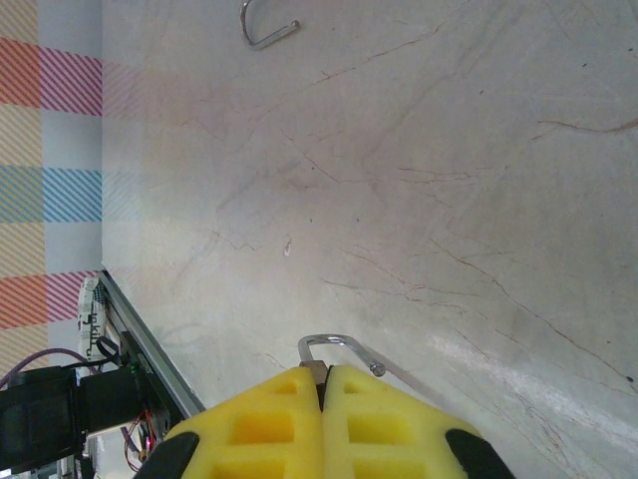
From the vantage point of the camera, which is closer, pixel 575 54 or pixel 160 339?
pixel 575 54

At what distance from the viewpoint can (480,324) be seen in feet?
0.438

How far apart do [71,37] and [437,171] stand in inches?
26.14

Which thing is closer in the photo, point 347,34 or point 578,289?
point 578,289

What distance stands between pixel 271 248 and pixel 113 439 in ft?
1.642

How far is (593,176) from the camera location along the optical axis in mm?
106

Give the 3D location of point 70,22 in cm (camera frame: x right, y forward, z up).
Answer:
(-36.4, 57.9, 32.6)

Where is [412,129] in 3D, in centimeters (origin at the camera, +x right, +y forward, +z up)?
(3.8, 15.2, 4.3)

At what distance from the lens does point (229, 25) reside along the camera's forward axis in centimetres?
26.4

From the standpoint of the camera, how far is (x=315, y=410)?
7.0cm

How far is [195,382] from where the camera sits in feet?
1.123

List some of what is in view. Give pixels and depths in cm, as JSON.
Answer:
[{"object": "shackle", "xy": [329, 343], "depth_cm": 19.7}]

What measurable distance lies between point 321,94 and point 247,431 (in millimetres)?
162

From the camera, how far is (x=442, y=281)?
0.475 ft

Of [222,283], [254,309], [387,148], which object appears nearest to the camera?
[387,148]

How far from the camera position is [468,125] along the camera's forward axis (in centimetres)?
13.4

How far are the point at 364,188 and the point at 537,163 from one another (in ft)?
0.237

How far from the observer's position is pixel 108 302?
2.019 ft
